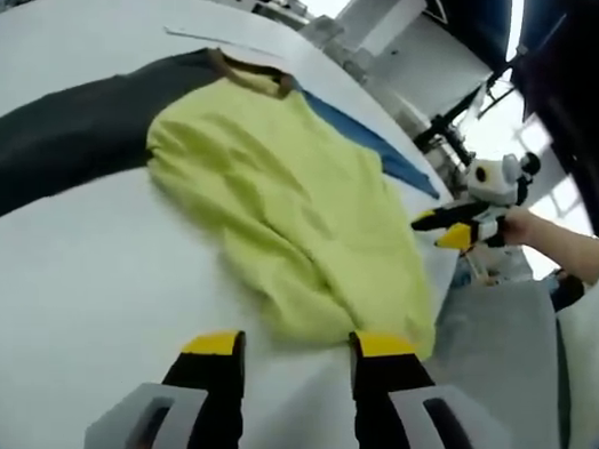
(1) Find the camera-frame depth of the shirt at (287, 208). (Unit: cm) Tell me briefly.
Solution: The camera is 17.2 centimetres from the shirt at (287, 208).
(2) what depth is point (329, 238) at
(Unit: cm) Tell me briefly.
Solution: 18.9 centimetres, roughly.
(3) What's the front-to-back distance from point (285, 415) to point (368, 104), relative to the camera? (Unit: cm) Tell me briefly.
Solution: Depth difference is 55.2 centimetres.
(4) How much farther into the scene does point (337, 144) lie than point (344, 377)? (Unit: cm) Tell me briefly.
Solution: 17.1 centimetres behind.
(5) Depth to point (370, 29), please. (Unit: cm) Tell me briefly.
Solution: Looks like 291.9 centimetres.
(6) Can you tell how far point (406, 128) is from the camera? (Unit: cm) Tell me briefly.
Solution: The depth is 196.5 centimetres.
